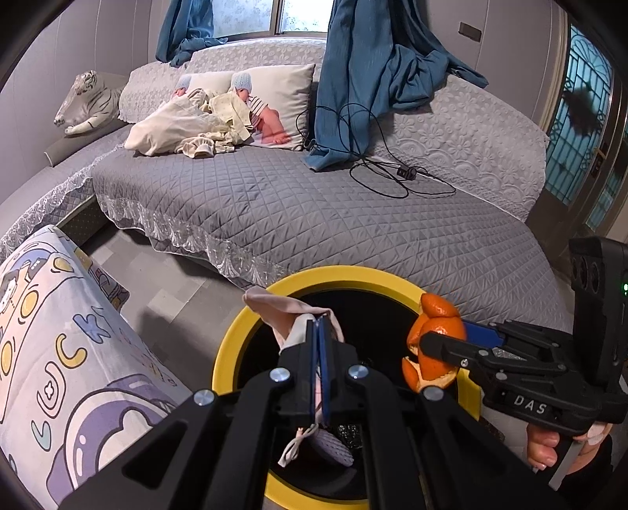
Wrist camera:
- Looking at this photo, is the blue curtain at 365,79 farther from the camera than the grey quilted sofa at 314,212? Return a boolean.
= true
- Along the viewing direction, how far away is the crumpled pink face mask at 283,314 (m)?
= 0.138
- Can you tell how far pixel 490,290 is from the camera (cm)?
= 43.7
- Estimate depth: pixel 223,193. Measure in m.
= 0.556
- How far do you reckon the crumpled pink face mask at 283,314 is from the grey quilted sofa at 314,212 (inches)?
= 16.2
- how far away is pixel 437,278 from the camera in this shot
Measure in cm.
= 45.6
